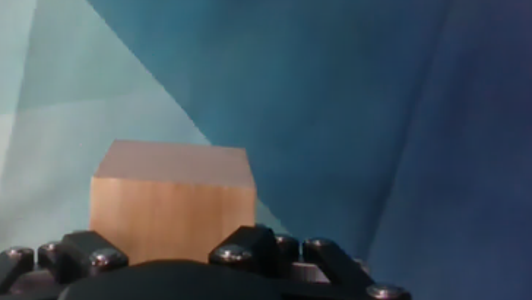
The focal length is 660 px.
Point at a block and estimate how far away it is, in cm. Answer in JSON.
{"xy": [173, 190], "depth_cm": 16.8}
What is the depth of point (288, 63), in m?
0.352
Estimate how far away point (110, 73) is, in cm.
36.7
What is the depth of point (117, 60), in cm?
36.6
